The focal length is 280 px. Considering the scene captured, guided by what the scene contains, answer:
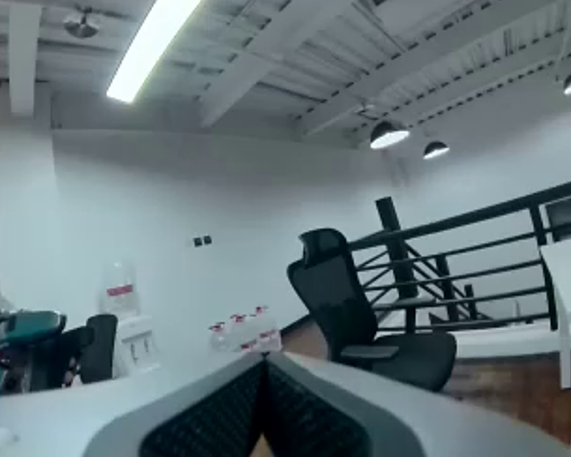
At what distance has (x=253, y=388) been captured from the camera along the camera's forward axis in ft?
0.315

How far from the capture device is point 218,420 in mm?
78

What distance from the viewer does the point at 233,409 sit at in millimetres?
85

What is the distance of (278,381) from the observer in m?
0.094

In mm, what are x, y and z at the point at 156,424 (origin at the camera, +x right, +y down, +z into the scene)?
(-31, 48, 58)

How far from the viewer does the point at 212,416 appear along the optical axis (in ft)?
0.250

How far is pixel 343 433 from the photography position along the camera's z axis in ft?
0.214

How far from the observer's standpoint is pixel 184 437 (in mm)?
65

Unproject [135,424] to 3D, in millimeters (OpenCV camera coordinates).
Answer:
(-36, 48, 57)

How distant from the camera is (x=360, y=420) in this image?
0.062m

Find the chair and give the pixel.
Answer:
(360,311)
